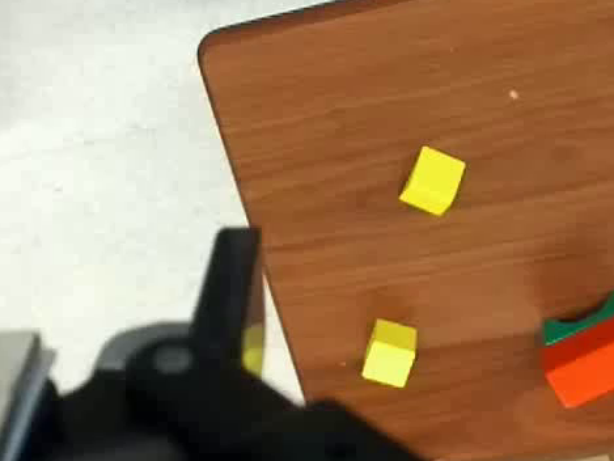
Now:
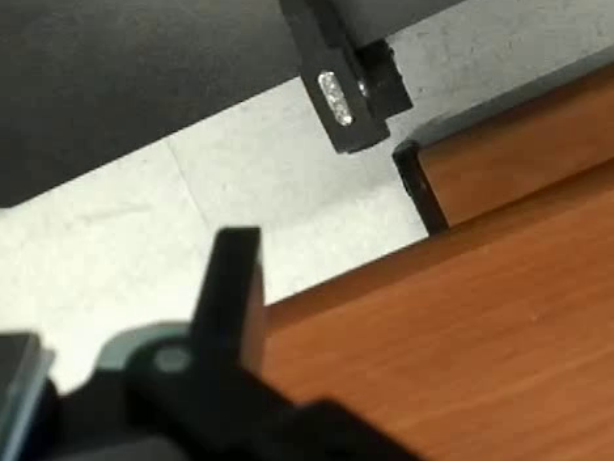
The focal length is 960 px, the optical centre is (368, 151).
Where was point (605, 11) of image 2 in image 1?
out of view
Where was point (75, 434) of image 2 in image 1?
on the gripper
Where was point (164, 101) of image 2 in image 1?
out of view
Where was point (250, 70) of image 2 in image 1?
out of view
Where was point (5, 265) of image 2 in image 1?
out of view
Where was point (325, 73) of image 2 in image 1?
out of view
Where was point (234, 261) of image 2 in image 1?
on the gripper
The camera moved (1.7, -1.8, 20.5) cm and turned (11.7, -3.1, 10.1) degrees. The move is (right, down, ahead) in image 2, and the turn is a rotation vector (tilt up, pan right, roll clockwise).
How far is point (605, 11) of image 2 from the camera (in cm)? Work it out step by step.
In image 1: out of view, so can't triangulate
Depth by eye ≈ 104.2 cm
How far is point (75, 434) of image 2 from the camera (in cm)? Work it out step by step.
In image 1: it moves with the camera, so can't triangulate
Depth by eye ≈ 10.9 cm
